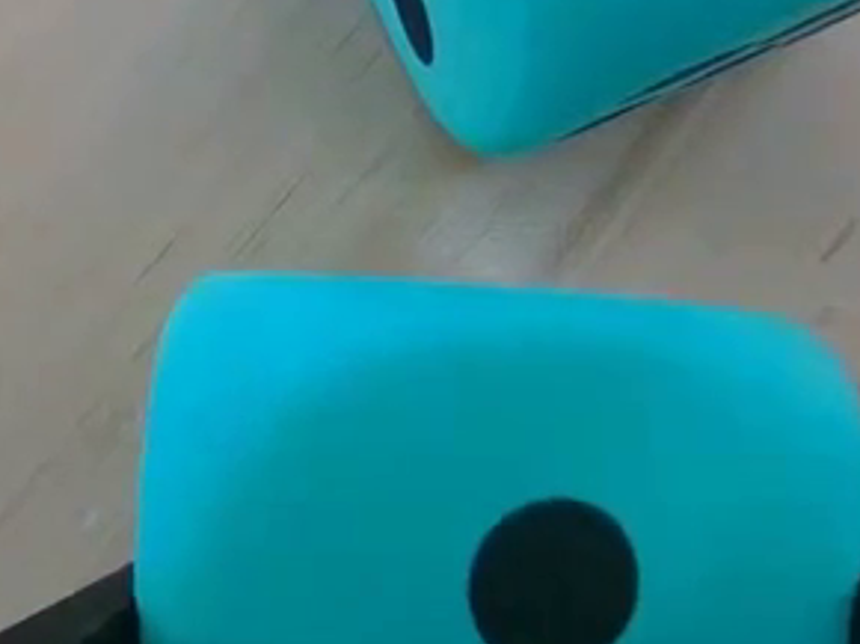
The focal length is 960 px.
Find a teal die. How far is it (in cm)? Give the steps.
Pixel: (508, 535)
Edges: (140, 613), (845, 620)
Size in the image = sqrt((845 - 140)**2 + (620 - 613)**2) = 705 px
True size ~ 7.0 cm
Distance from the camera = focal length * true size / size in the image = 960 * 7.0 / 705 = 9.5 cm
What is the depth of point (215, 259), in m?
0.162
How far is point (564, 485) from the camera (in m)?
0.091
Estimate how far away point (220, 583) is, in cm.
8.8
